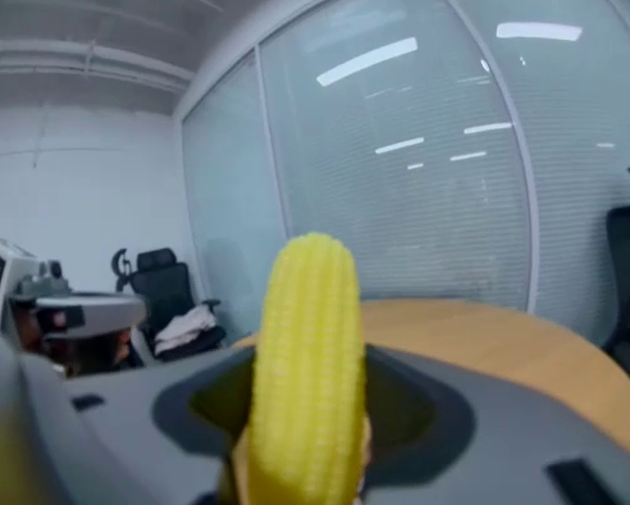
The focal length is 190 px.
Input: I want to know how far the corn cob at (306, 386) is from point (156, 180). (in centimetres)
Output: roughly 216.9 cm
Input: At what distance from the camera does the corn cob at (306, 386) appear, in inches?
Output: Looks like 2.7 in.
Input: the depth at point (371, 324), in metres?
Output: Somewhere near 0.589 m.
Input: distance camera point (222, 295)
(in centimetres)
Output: Around 148.5 cm.
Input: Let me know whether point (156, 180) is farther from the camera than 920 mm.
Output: yes
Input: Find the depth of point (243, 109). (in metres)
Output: Maybe 1.016 m.
